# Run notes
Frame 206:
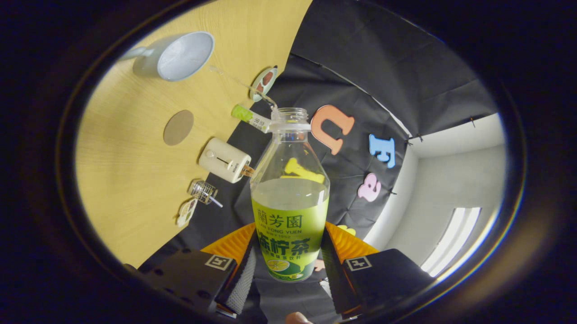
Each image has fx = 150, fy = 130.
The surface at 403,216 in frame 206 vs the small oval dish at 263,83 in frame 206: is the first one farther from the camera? Yes.
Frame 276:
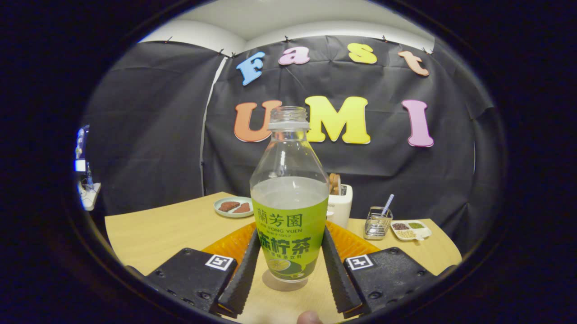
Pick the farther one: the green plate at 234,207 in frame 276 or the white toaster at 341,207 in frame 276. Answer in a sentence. Looking at the green plate at 234,207 in frame 276 and the white toaster at 341,207 in frame 276, the one further back is the green plate.
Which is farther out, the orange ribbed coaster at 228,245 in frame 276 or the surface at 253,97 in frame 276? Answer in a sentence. For the orange ribbed coaster at 228,245 in frame 276 versus the surface at 253,97 in frame 276, the deeper object is the surface at 253,97 in frame 276.
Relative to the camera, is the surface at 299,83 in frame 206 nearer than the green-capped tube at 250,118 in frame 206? No.
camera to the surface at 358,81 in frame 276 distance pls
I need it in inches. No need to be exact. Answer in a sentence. The range from the camera to the surface at 358,81 in frame 276 is 23 in.
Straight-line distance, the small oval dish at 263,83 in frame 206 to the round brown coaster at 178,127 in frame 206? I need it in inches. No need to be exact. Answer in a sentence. A straight line from the small oval dish at 263,83 in frame 206 to the round brown coaster at 178,127 in frame 206 would be 18 in long.
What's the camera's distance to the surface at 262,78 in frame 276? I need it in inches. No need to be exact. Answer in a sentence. The camera depth at the surface at 262,78 in frame 276 is 31 in.
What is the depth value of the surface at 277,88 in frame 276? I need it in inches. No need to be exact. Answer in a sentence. The surface at 277,88 in frame 276 lies at roughly 30 in from the camera.
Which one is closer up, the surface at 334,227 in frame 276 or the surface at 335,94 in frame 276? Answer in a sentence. Depth-wise, of the surface at 334,227 in frame 276 and the surface at 335,94 in frame 276, the nearer is the surface at 334,227 in frame 276.
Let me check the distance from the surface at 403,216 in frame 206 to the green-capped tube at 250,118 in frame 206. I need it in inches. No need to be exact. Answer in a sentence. distance from the surface at 403,216 in frame 206 to the green-capped tube at 250,118 in frame 206 is roughly 85 in
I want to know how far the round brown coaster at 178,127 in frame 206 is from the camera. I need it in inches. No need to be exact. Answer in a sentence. The depth of the round brown coaster at 178,127 in frame 206 is 9 in.
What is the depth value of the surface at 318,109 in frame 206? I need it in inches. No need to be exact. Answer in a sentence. Looking through the camera, the surface at 318,109 in frame 206 is about 33 in away.
